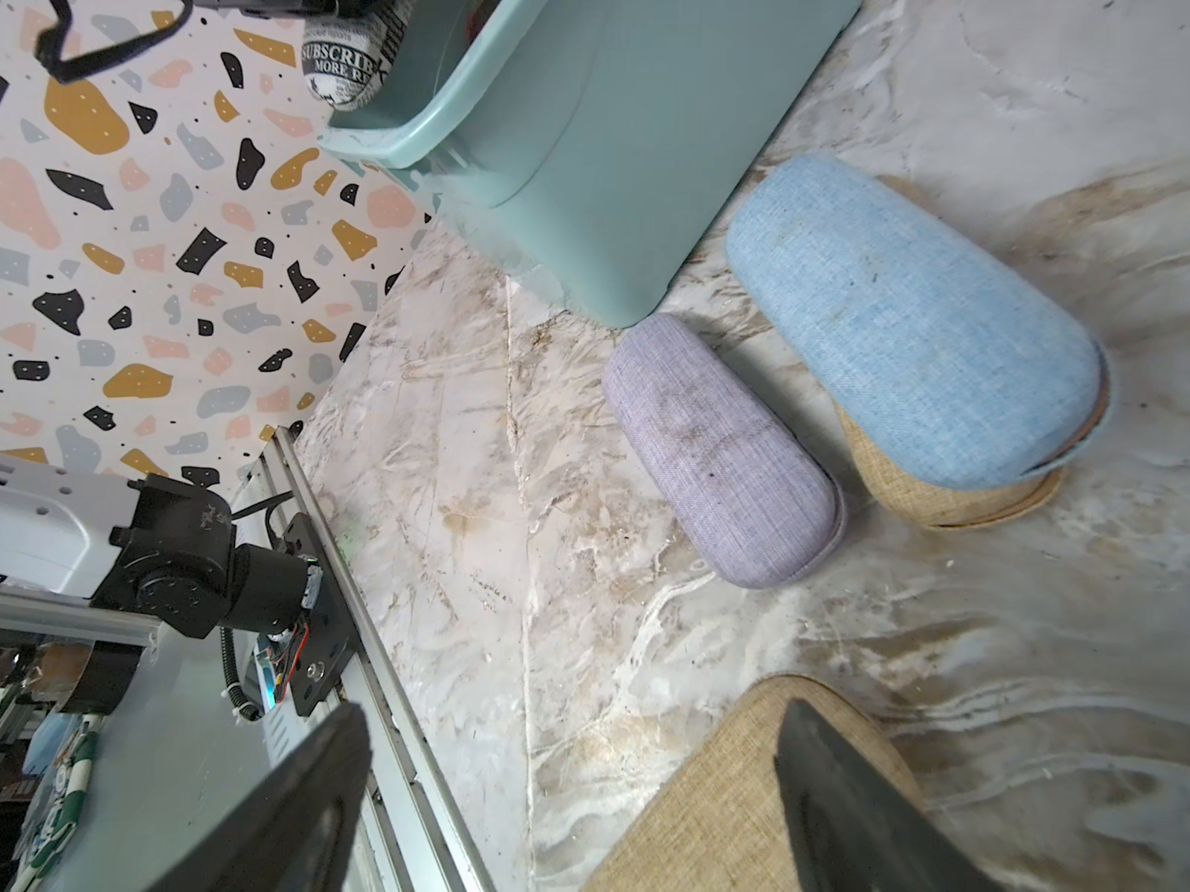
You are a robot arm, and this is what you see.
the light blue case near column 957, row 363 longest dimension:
0.153 meters
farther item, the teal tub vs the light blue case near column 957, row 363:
the teal tub
